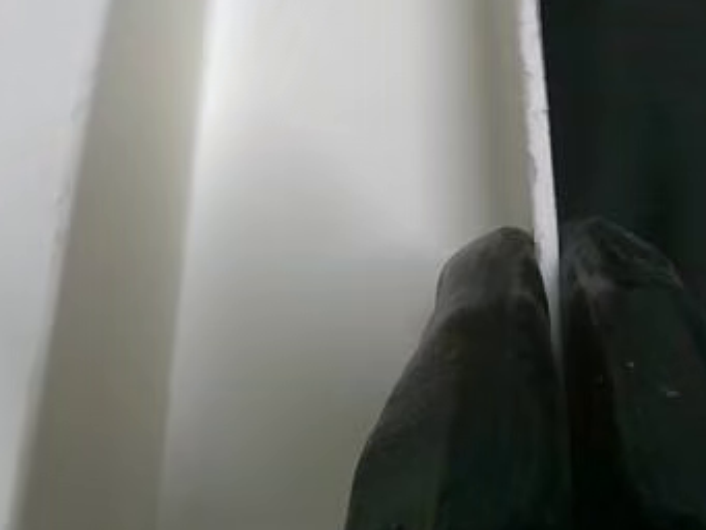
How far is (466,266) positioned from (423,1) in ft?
0.24

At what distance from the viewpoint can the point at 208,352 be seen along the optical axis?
0.13 meters

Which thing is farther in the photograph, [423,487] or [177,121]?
[177,121]

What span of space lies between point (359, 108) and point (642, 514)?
9.5 cm

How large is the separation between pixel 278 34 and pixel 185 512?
8.1 cm

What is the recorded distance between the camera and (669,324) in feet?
0.22

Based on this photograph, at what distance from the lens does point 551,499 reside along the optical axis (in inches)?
2.37

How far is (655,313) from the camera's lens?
0.07 metres

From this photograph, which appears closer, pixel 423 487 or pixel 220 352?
pixel 423 487

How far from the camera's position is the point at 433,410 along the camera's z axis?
6.6 cm

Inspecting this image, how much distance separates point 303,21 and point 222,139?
0.087 ft

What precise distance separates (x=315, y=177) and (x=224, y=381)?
0.04 m

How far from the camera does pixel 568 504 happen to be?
6.6 centimetres

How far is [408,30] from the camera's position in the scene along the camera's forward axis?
0.14 metres

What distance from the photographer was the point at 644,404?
6.1cm

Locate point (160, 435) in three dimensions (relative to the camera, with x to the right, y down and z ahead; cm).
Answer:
(-2.7, 2.4, 12.5)

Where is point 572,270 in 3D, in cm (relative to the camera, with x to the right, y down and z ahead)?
(2.1, 0.0, 8.0)

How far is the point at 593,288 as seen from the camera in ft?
0.24

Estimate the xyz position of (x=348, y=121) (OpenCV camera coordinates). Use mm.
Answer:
(0, -24, 139)

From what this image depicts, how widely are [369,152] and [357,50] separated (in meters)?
0.02
